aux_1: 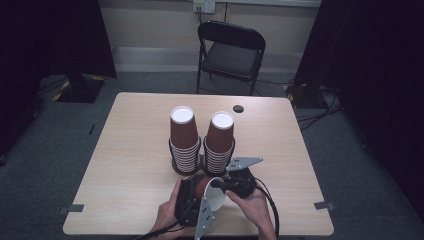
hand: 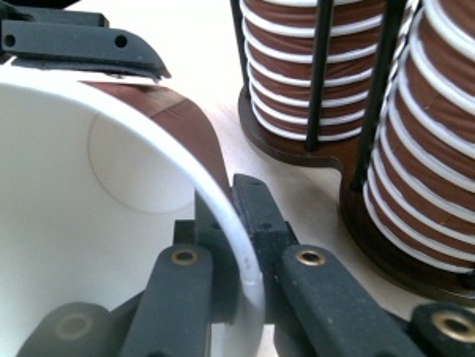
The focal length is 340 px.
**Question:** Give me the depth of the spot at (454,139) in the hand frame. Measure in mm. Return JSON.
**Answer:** {"estimate_mm": 116}

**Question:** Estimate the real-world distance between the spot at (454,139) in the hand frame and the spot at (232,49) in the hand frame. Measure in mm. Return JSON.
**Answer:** {"estimate_mm": 231}

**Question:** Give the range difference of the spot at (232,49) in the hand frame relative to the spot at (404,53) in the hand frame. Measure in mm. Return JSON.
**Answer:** {"estimate_mm": 177}

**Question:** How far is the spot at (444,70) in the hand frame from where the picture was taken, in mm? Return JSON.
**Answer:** {"estimate_mm": 110}

